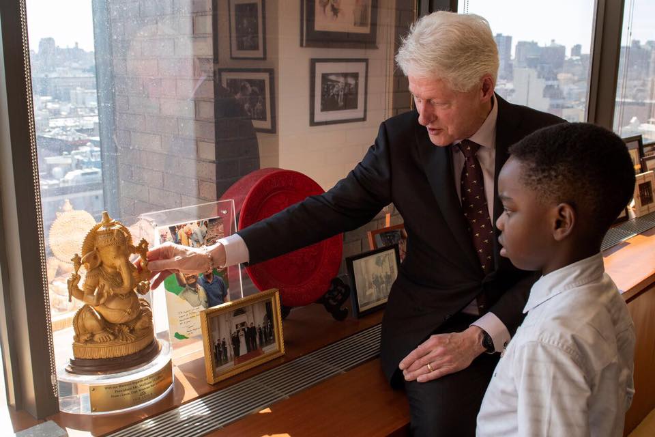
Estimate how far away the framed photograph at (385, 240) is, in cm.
235.9
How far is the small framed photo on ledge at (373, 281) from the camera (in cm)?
222.1
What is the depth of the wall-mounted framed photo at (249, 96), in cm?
203.3
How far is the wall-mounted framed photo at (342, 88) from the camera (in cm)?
231.4
